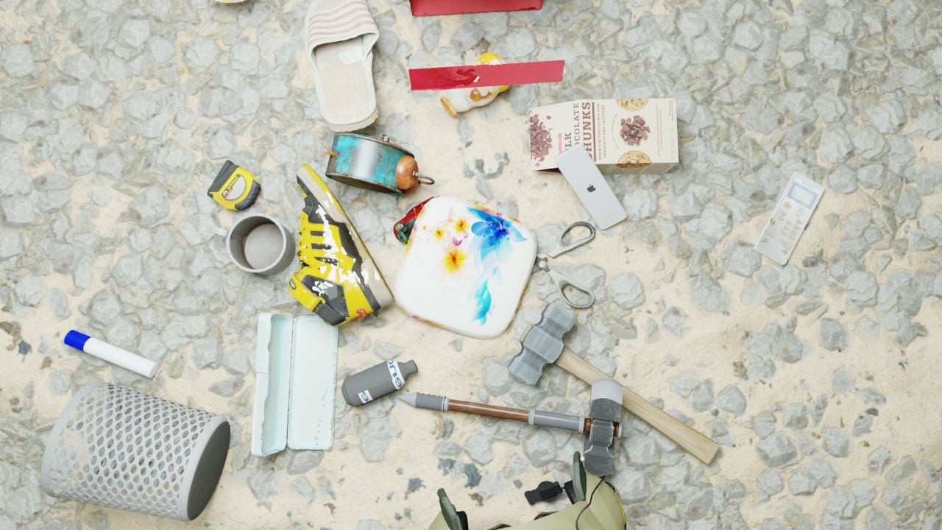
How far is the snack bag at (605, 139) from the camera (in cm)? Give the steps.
Edge pixels: (529, 136), (677, 136)
Actual span across the view ≈ 21.8 cm
Apparent span = 677 - 529 = 148 px
Focal length ≈ 680 px
Distance from the camera = focal length * actual span / apparent span = 680 * 21.8 / 148 = 100.2 cm
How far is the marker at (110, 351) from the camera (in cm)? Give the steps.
Edge pixels: (65, 335), (156, 372)
Actual span across the view ≈ 14.4 cm
Apparent span = sqrt((156 - 65)^2 + (372 - 335)^2) = 98 px
Distance from the camera = focal length * actual span / apparent span = 680 * 14.4 / 98 = 99.9 cm
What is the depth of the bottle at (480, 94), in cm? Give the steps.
Edge pixels: (449, 115), (503, 61)
Actual span across the view ≈ 11.4 cm
Apparent span = sqrt((503 - 449)^2 + (115 - 61)^2) = 76 px
Distance from the camera = focal length * actual span / apparent span = 680 * 11.4 / 76 = 102.0 cm
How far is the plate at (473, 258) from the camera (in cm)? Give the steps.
Edge pixels: (398, 268), (533, 268)
Actual span across the view ≈ 19.5 cm
Apparent span = 533 - 398 = 135 px
Distance from the camera = focal length * actual span / apparent span = 680 * 19.5 / 135 = 98.2 cm
